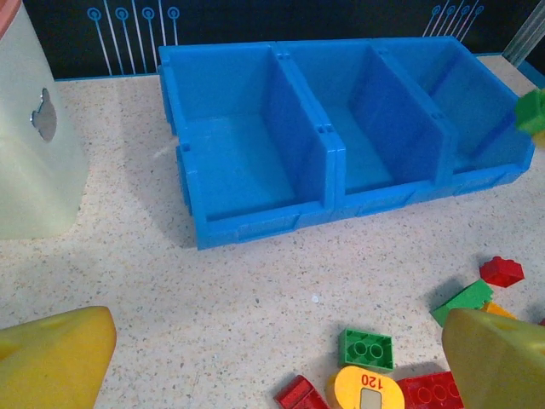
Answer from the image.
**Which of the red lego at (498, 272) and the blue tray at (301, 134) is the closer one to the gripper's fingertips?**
blue tray

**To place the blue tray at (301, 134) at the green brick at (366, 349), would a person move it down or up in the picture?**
down

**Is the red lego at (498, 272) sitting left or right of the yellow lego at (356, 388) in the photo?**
right

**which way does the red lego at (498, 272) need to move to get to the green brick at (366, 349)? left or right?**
left

